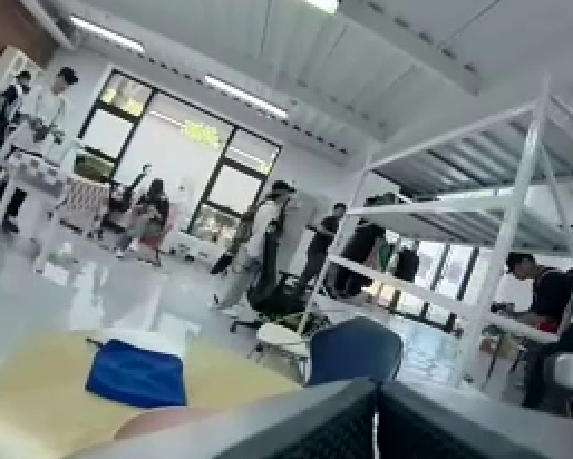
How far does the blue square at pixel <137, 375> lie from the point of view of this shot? 52cm
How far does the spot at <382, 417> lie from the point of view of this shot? 10cm
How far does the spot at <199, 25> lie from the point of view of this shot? 395cm
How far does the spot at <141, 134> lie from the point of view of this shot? 524cm
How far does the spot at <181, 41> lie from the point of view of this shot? 422cm
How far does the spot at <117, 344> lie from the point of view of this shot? 59cm
